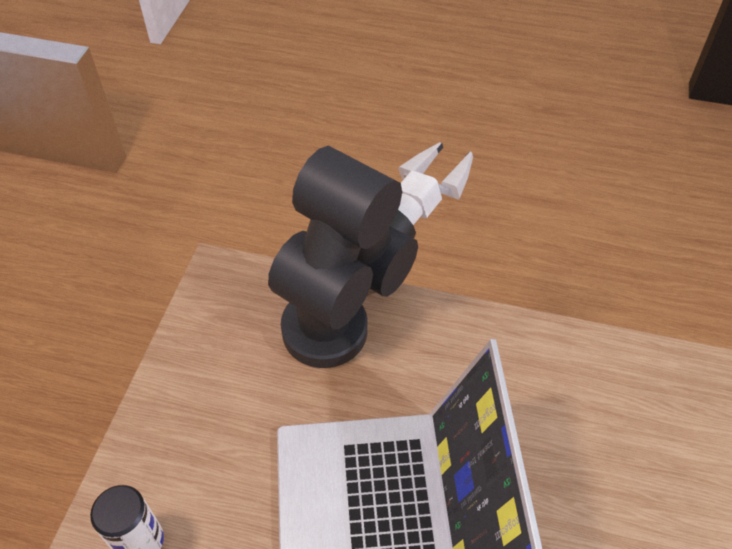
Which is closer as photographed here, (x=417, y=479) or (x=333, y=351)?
(x=417, y=479)

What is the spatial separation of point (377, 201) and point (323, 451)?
14.62 inches

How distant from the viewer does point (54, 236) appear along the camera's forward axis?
2.17m

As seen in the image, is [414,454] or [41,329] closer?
[414,454]

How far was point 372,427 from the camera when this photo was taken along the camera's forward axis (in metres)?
1.14

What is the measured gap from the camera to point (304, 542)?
1.04 meters

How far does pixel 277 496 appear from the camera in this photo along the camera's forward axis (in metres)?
1.09

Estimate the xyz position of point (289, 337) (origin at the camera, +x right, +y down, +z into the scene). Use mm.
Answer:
(-118, 97, 1212)

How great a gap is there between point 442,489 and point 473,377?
17.3 centimetres

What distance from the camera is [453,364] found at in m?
1.22

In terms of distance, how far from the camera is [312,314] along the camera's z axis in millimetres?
1117

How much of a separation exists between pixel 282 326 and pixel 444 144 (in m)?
1.31

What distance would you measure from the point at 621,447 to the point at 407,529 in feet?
1.12

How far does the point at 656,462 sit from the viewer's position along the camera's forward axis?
1.12 metres

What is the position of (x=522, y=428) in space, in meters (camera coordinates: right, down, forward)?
(0.232, 0.229, 1.156)

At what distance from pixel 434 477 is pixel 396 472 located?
5.5 centimetres

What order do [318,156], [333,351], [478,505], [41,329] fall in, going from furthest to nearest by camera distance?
[41,329] > [333,351] > [318,156] > [478,505]

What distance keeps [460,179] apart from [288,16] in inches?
68.47

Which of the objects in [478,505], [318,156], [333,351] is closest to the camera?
[478,505]

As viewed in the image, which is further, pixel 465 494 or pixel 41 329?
pixel 41 329

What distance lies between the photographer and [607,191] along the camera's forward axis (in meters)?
2.27

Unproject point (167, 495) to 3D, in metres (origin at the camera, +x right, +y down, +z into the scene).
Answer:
(-0.279, 0.310, 1.096)

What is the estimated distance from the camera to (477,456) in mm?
995
